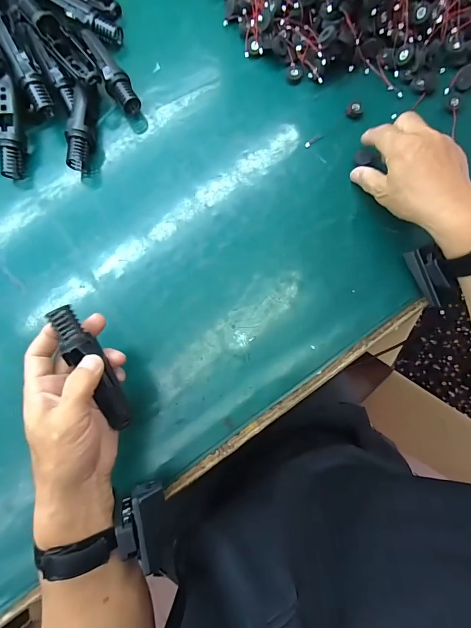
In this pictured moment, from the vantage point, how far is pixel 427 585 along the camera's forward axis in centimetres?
20.9

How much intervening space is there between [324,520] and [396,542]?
0.066 metres

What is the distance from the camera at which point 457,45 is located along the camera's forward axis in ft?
1.372

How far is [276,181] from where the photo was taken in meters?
0.405

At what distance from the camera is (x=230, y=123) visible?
16.64 inches

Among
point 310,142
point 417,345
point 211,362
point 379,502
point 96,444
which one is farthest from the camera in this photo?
point 417,345

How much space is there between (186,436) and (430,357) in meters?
0.759

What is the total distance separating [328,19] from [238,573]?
585 mm

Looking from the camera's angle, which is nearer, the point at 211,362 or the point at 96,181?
the point at 211,362

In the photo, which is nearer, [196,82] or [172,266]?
[172,266]

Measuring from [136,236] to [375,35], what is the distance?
0.391 metres

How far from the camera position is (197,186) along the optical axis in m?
0.411

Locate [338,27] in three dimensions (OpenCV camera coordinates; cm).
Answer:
(12.4, -34.2, 39.5)

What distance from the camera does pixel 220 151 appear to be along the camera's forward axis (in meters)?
0.418

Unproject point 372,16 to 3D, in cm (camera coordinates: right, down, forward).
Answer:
(16.5, -35.8, 39.8)

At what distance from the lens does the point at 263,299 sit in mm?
390

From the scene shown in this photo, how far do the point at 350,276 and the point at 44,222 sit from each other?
1.221ft

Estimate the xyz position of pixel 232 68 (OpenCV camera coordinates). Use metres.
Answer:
(-0.003, -0.322, 0.433)

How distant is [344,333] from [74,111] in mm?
415

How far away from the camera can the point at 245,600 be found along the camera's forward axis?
0.815 feet

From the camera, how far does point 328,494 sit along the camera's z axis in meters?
0.341

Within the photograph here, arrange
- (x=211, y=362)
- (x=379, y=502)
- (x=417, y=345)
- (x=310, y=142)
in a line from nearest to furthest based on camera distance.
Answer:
(x=379, y=502), (x=211, y=362), (x=310, y=142), (x=417, y=345)

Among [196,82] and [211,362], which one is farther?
[196,82]
